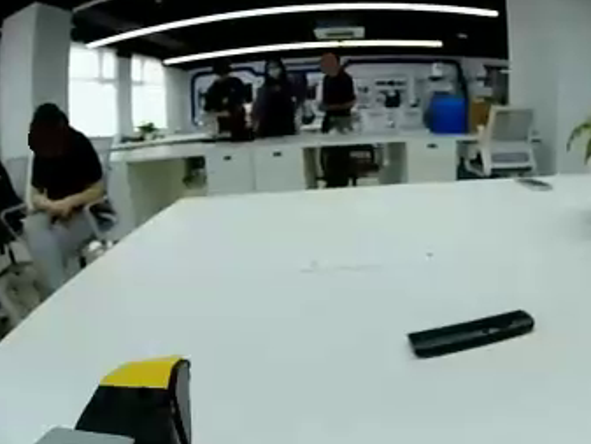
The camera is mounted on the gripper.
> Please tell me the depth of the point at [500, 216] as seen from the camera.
73.6 cm.
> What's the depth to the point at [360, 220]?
82.9 cm.
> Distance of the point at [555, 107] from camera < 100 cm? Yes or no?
No.
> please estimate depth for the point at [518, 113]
233.6 cm.
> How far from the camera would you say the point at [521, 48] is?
249.7 cm.
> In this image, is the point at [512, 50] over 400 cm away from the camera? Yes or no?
No.
